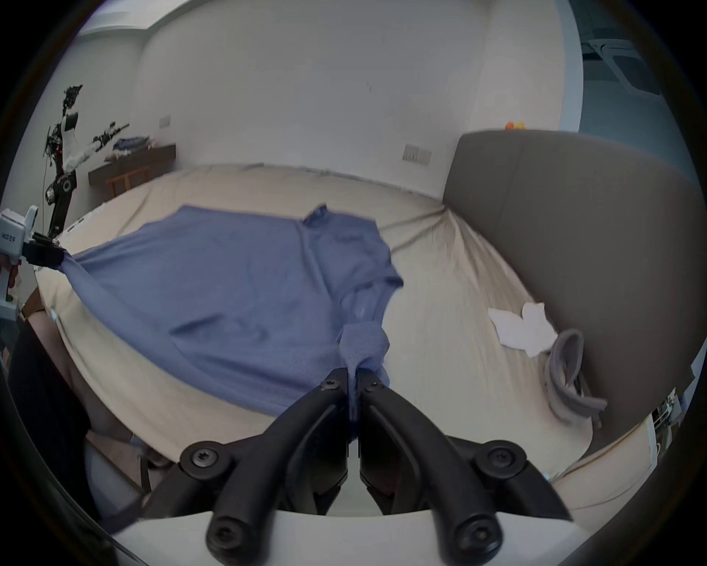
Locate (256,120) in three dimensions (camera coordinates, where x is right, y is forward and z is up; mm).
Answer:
(-700, 1103, 1178)

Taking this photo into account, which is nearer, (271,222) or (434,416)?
(434,416)

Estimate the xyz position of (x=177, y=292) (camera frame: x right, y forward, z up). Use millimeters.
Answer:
(-261, 240, -13)

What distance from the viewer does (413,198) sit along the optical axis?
0.932 metres

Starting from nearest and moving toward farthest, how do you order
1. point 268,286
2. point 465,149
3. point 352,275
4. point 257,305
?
1. point 257,305
2. point 268,286
3. point 352,275
4. point 465,149

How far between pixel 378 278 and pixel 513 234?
2.011 ft

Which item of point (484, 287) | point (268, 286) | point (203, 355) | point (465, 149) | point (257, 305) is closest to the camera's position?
point (203, 355)

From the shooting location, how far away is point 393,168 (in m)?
1.237

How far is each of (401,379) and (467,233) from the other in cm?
66.0

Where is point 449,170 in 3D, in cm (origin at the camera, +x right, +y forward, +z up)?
(63.8, 116.8, 74.9)

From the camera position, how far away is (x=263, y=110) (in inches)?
41.66

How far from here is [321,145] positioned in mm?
1198

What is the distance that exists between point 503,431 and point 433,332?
0.571 ft

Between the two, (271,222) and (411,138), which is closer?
(271,222)

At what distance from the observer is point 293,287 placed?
0.300 m

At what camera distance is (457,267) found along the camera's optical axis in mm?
451

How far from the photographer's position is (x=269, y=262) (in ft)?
1.092

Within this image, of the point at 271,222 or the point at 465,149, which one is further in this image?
the point at 465,149

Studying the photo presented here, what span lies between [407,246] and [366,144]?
3.479ft

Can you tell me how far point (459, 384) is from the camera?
223mm

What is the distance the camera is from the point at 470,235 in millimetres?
669

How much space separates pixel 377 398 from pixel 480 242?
740 mm

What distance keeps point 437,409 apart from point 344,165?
143.1 centimetres
